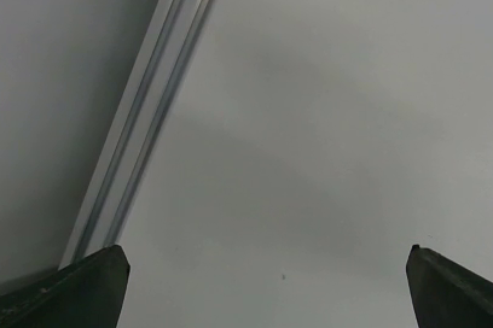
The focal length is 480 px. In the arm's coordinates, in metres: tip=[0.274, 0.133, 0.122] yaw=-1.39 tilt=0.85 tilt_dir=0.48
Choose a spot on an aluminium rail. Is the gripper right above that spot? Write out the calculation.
Aluminium rail: pixel (155, 89)
Where the gripper would land: (342, 216)
Gap right in the picture ≈ -0.125 m
Gap up in the picture ≈ 0.079 m
Picture right, in the arm's axes = (cos(yaw), sin(yaw)) = (cos(-1.39), sin(-1.39)) = (0.180, -0.984)
Picture up, in the arm's axes = (-sin(yaw), cos(yaw)) = (0.984, 0.180)
Move = gap right × picture right + gap up × picture up = -0.125 × (0.180, -0.984) + 0.079 × (0.984, 0.180) = (0.055, 0.137) m
Goal = tip + move = (0.274, 0.133) + (0.055, 0.137) = (0.329, 0.270) m
Length of the move = √(0.055² + 0.137²) = 0.148 m
Lined up (within 0.02 m)? 0.148 ≥ 0.02, so no
